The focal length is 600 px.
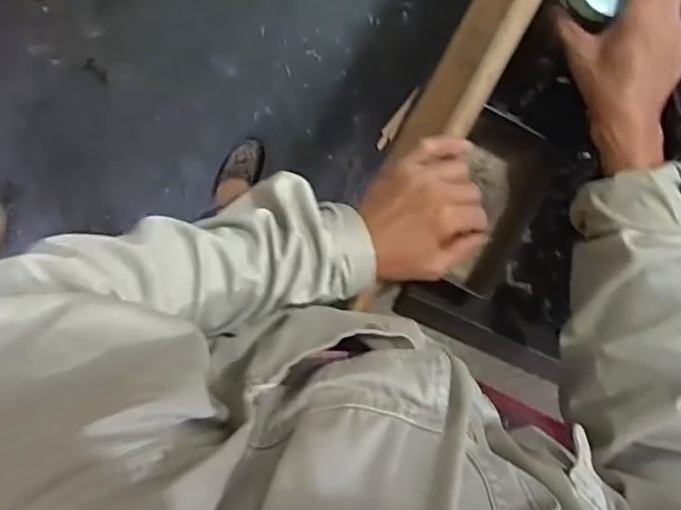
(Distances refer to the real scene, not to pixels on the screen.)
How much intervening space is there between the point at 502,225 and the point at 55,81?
1.16m

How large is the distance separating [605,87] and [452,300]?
0.767ft

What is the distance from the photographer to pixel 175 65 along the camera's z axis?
1.35 metres

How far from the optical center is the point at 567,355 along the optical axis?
440mm

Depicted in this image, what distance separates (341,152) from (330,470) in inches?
46.27

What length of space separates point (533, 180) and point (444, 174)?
141 millimetres

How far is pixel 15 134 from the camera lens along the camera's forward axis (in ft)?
4.50

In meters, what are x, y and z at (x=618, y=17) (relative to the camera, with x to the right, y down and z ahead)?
(0.198, -0.169, 0.403)

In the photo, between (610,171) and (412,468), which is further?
(610,171)

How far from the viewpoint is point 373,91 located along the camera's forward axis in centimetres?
132.6

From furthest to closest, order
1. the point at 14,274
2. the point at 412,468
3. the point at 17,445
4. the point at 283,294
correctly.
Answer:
the point at 283,294 → the point at 14,274 → the point at 412,468 → the point at 17,445

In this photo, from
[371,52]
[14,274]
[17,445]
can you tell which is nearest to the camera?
[17,445]

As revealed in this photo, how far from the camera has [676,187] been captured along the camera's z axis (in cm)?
40.9

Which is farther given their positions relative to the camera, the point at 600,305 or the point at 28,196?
the point at 28,196

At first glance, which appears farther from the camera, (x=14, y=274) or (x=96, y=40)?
(x=96, y=40)

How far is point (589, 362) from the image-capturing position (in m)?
0.41

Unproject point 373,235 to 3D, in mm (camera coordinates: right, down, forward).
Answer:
(24, -14, 418)

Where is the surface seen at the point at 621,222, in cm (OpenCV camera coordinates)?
(19.4, -2.2, 39.9)

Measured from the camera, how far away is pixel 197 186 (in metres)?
1.37

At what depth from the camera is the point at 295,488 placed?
226 mm

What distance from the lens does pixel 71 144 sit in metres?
1.37

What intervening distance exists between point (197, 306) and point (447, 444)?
17.2cm

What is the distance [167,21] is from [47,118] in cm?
33.7
